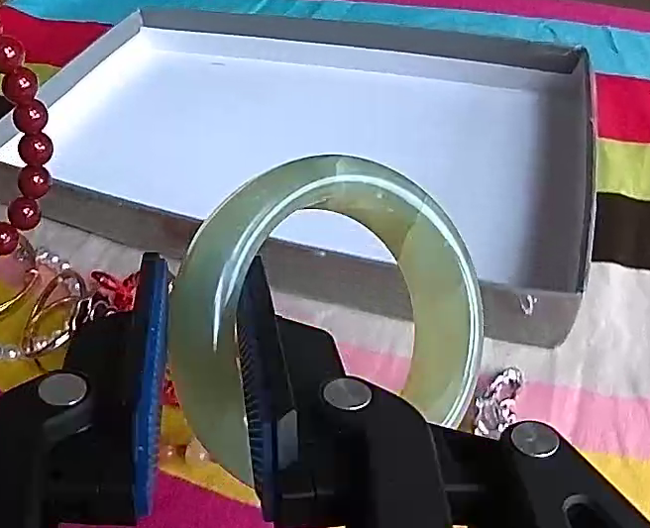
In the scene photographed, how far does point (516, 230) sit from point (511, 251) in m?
0.012

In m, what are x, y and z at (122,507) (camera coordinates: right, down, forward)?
(-0.024, 0.033, 0.072)

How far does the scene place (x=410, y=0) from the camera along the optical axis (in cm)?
41.2

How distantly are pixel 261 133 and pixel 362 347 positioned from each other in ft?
0.458

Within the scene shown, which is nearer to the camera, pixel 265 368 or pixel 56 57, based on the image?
pixel 265 368

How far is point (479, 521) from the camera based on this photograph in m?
0.079

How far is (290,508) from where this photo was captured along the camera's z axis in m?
0.075

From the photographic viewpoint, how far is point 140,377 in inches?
3.39

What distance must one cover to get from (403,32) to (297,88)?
0.070 metres

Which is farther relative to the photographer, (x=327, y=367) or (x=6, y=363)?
(x=6, y=363)

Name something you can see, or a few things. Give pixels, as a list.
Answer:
- white tray (584, 164)
- green bangle (440, 254)

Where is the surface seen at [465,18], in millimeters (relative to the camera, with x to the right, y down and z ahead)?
(102, -162, 389)

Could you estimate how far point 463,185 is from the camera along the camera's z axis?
10.88 inches

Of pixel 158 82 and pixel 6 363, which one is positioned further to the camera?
pixel 158 82

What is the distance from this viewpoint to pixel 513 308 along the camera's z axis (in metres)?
0.206

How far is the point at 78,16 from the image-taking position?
0.448 metres

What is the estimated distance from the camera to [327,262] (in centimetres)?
22.0

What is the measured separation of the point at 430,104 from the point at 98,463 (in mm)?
283
